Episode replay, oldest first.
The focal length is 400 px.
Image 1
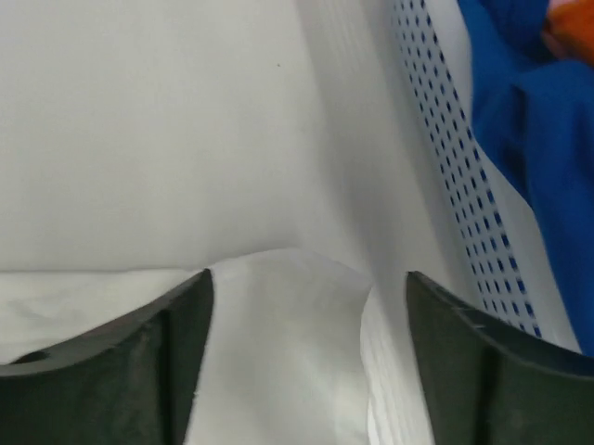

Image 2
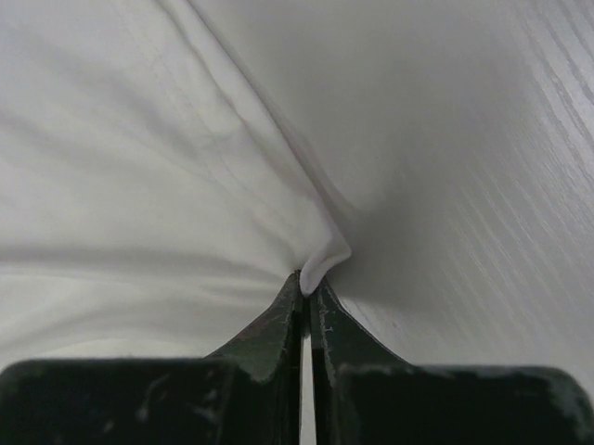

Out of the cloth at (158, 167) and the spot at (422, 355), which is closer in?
The spot at (422, 355) is closer.
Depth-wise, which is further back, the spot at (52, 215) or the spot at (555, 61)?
The spot at (52, 215) is the more distant one.
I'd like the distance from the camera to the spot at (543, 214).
4.5 inches from the camera.
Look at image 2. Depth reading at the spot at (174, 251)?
The spot at (174, 251) sits about 7.0 inches away.
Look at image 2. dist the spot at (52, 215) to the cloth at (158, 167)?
About 3.0 inches, straight-line.
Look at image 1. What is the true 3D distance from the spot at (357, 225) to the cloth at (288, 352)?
approx 3.4 inches
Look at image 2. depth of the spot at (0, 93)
7.7 inches, roughly.
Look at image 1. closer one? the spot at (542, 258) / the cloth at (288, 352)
The spot at (542, 258) is closer to the camera.
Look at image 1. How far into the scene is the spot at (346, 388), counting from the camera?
Depth: 8.8 inches.
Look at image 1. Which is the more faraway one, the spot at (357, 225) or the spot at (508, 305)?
I think the spot at (357, 225).
